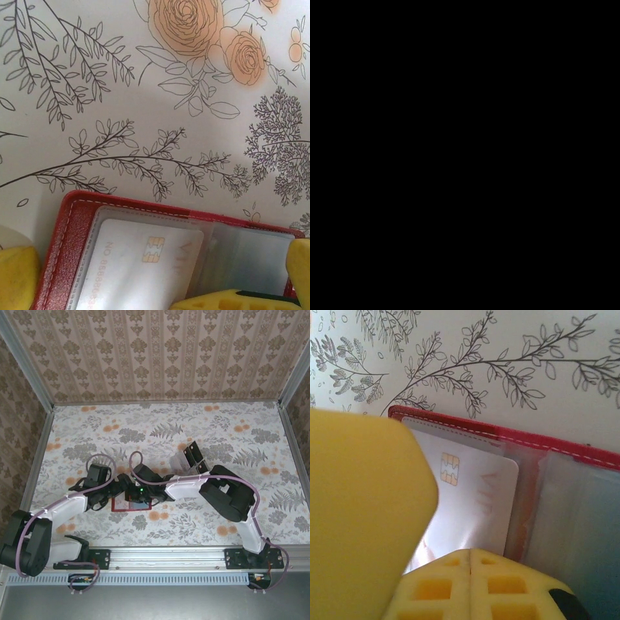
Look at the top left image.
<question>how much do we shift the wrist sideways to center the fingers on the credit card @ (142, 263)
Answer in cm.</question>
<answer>0.9 centimetres to the left</answer>
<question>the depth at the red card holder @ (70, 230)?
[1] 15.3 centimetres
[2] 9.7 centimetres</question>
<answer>2</answer>
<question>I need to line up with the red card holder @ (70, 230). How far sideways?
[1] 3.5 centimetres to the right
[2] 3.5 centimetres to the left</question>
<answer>2</answer>
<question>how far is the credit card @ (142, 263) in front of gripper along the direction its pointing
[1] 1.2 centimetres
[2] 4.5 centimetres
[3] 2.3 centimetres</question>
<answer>1</answer>
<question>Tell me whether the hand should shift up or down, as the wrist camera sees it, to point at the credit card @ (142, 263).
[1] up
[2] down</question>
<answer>2</answer>
